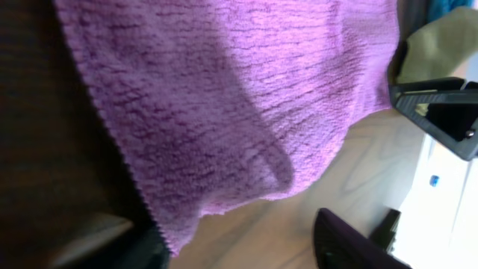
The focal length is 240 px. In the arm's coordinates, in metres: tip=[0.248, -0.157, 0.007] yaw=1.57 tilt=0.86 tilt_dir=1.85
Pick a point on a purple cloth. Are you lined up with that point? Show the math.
Purple cloth: at (234, 83)
Spot straight below the gripper: (217, 209)
Gap right in the image ≈ 0.016 m
Gap up in the image ≈ 0.052 m
Image right, in the arm's axes = (cos(yaw), sin(yaw)) = (cos(1.57), sin(1.57)) = (0.001, 1.000)
Image up, in the arm's axes = (-sin(yaw), cos(yaw)) = (-1.000, 0.001)
Move = gap right × image right + gap up × image up = 0.016 × (0.001, 1.000) + 0.052 × (-1.000, 0.001) = (-0.052, 0.016) m
Goal = tip + move = (0.248, -0.157) + (-0.052, 0.016) = (0.196, -0.141) m
Length of the move = √((-0.052)² + 0.016²) = 0.054 m
Lined up (within 0.02 m)? 0.054 ≥ 0.02, so no
